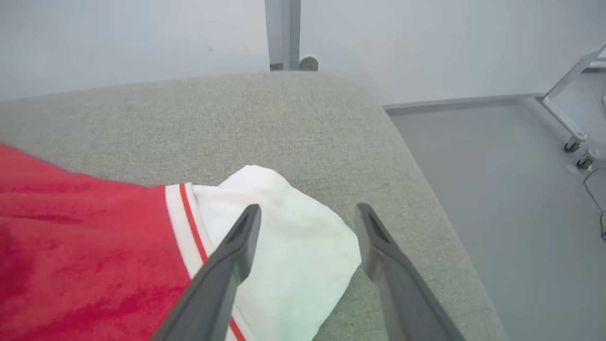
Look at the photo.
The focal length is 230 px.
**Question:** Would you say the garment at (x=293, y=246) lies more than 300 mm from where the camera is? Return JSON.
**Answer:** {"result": false}

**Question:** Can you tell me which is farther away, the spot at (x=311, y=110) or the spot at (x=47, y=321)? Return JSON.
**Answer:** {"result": "spot at (x=311, y=110)"}

